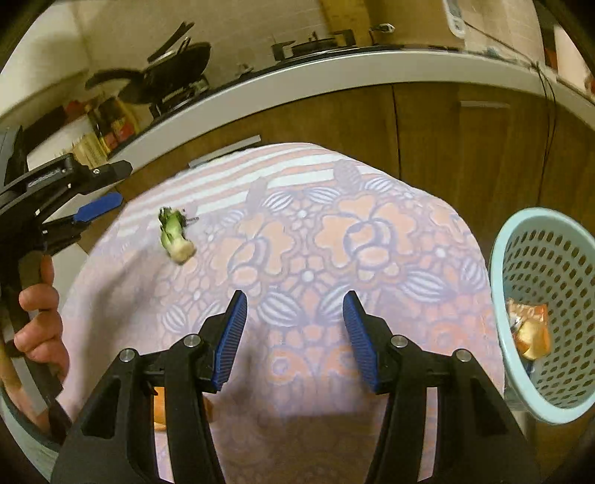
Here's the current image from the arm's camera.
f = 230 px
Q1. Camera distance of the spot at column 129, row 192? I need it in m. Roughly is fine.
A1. 0.40 metres

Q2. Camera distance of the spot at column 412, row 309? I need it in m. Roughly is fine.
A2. 0.12 metres

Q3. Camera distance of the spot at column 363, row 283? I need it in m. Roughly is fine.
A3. 0.15 metres

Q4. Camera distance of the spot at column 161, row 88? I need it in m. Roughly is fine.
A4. 0.42 metres

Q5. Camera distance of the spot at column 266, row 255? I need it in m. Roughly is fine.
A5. 0.18 metres

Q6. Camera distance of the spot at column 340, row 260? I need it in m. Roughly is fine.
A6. 0.16 metres

